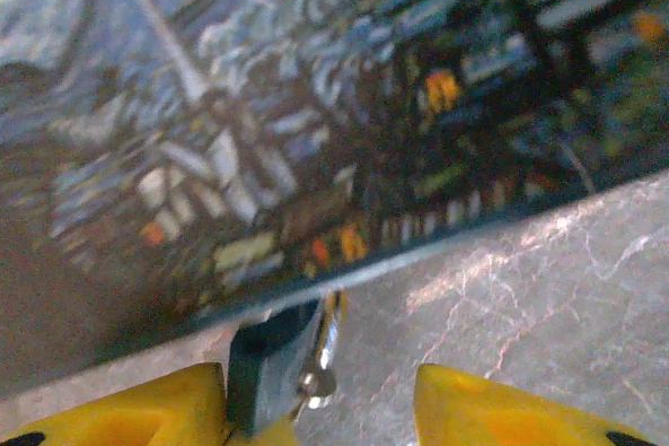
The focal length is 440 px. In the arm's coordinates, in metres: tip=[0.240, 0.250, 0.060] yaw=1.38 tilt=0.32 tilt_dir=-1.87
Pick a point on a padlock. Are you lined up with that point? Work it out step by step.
Padlock: at (271, 364)
Spot straight below the gripper: (369, 276)
Gap right in the image ≈ -0.007 m
Gap up in the image ≈ 0.011 m (measured parallel to the ground, though from here the point appears below the landing spot)
Image right, in the arm's axes = (cos(yaw), sin(yaw)) = (cos(1.38), sin(1.38)) = (0.190, 0.982)
Image up, in the arm's axes = (-sin(yaw), cos(yaw)) = (-0.982, 0.190)
Move = gap right × image right + gap up × image up = -0.007 × (0.190, 0.982) + 0.011 × (-0.982, 0.190) = (-0.012, -0.005) m
New position = tip + move = (0.240, 0.250) + (-0.012, -0.005) = (0.228, 0.245) m
Distance to move = √((-0.012)² + (-0.005)²) = 0.013 m
Lined up (within 0.02 m)? 0.013 < 0.02, so yes
